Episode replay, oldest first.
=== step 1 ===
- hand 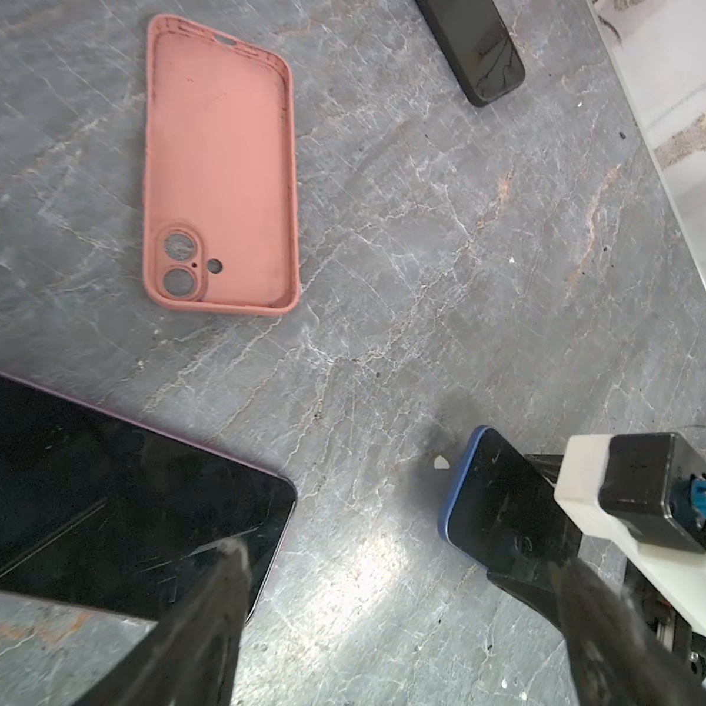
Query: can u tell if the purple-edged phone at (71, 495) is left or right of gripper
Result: left
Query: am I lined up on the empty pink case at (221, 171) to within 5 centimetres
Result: no
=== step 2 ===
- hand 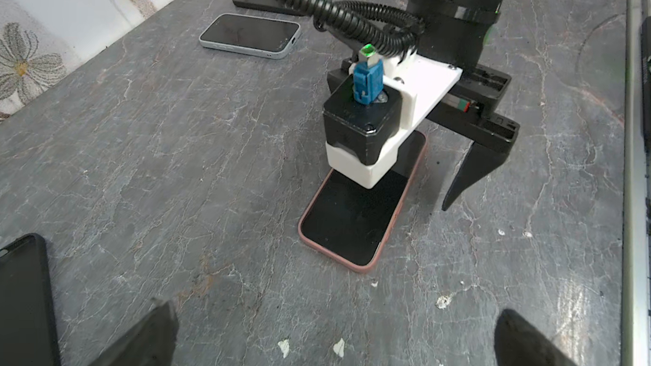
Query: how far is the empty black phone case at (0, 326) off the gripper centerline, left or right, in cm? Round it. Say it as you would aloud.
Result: twenty-eight centimetres left
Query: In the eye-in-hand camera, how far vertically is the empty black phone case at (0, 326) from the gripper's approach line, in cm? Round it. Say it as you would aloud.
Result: seventeen centimetres down
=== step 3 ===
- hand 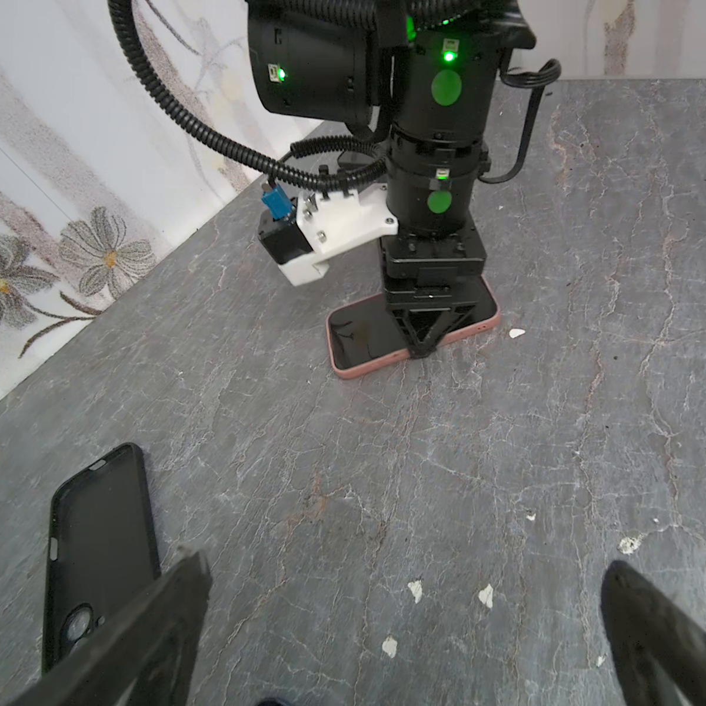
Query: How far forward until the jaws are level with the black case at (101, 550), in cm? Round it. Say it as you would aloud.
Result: fourteen centimetres
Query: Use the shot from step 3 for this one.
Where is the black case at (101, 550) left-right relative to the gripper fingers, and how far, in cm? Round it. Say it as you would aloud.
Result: twenty-two centimetres left
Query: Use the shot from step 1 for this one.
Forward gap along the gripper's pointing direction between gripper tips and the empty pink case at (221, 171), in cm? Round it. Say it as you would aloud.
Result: seventeen centimetres
